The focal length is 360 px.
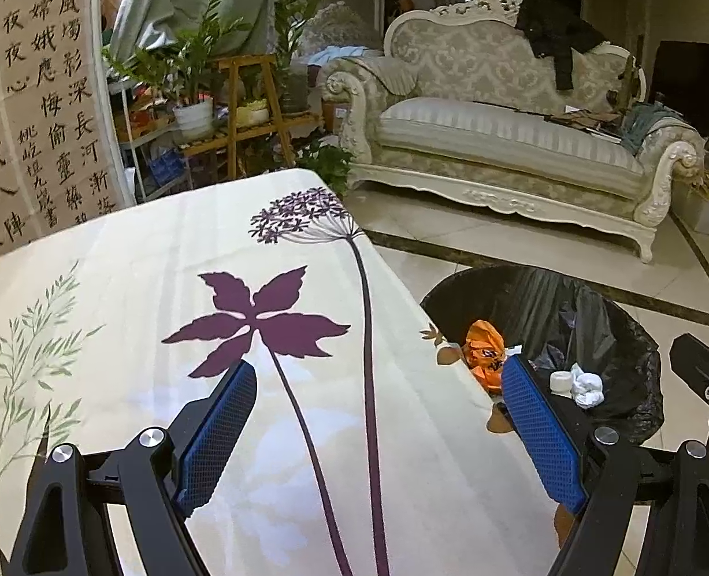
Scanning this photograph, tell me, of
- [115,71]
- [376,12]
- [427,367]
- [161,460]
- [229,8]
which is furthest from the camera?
[376,12]

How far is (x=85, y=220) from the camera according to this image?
2.774ft

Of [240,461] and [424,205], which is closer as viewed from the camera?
[240,461]

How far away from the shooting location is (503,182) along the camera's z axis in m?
1.424

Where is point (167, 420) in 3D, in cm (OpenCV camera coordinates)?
(-11.6, 8.3, 18.7)

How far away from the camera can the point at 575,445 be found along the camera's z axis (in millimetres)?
63

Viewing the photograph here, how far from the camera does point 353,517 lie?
0.483ft

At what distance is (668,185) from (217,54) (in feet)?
6.805

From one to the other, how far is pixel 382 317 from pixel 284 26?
1.297 meters

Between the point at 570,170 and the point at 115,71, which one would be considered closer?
the point at 115,71

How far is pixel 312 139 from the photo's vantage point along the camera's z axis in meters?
2.498

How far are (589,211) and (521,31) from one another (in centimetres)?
114.4

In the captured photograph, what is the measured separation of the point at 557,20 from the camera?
1.315 metres

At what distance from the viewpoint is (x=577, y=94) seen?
4.813 ft

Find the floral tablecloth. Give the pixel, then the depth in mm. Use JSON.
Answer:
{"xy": [114, 287], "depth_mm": 286}

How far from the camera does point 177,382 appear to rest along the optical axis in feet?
0.689

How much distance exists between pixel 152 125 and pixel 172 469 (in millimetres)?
1500

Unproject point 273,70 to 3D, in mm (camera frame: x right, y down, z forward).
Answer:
(-308, -782, 1091)
